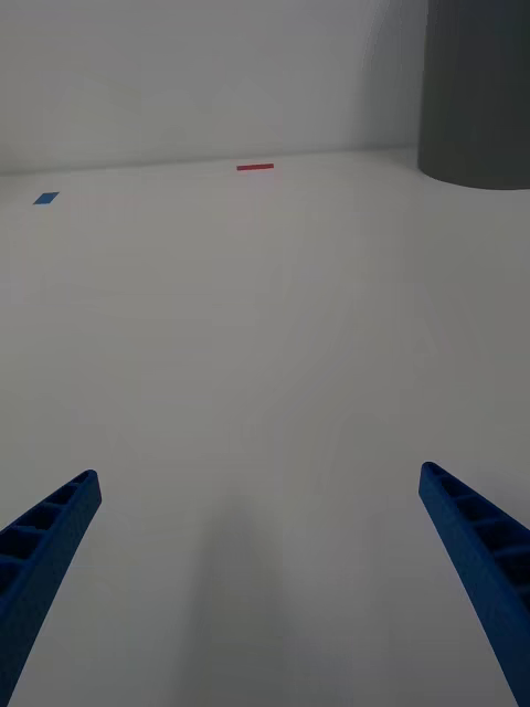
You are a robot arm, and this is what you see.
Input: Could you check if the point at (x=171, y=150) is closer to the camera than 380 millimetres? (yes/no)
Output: No.
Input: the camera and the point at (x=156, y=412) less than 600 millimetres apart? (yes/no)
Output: Yes.
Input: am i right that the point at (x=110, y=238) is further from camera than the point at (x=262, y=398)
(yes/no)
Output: Yes.
